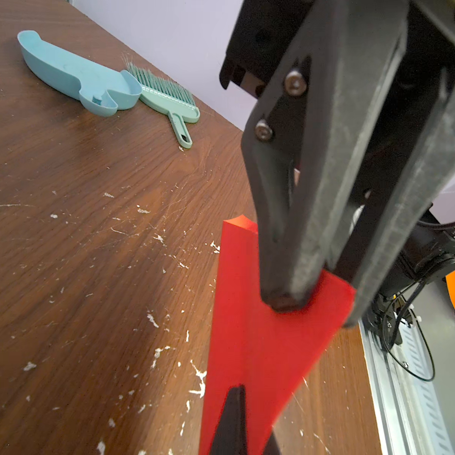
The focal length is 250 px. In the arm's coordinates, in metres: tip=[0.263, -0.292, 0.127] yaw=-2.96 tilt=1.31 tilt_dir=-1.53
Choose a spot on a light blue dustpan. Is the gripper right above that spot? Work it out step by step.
Light blue dustpan: pixel (107, 90)
Going straight down, the gripper lands at: (241, 392)
Gap right in the picture ≈ -0.153 m
Gap up in the picture ≈ 0.327 m
Picture right, in the arm's axes = (cos(yaw), sin(yaw)) = (cos(-2.96), sin(-2.96)) = (-0.984, -0.181)
Picture up, in the arm's axes = (-sin(yaw), cos(yaw)) = (0.181, -0.984)
Move = gap right · picture right + gap up · picture up = -0.153 · (-0.984, -0.181) + 0.327 · (0.181, -0.984) = (0.210, -0.294) m
Goal = tip + move = (0.263, -0.292) + (0.210, -0.294) = (0.473, -0.586) m
Length of the move = √(0.210² + (-0.294)²) = 0.361 m
Lined up (within 0.02 m)? 0.361 ≥ 0.02, so no
